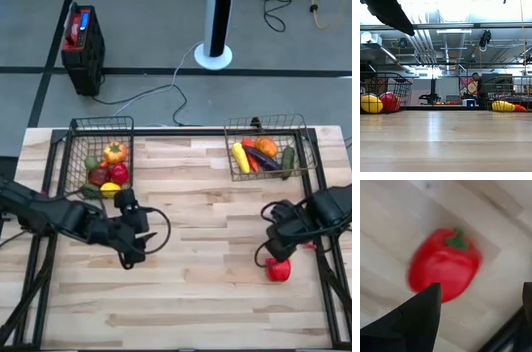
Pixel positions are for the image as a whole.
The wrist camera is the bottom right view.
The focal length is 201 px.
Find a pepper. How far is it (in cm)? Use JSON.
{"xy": [443, 270], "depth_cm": 20.7}
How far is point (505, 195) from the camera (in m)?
0.24
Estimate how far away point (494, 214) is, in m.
0.25
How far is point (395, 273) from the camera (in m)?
0.29
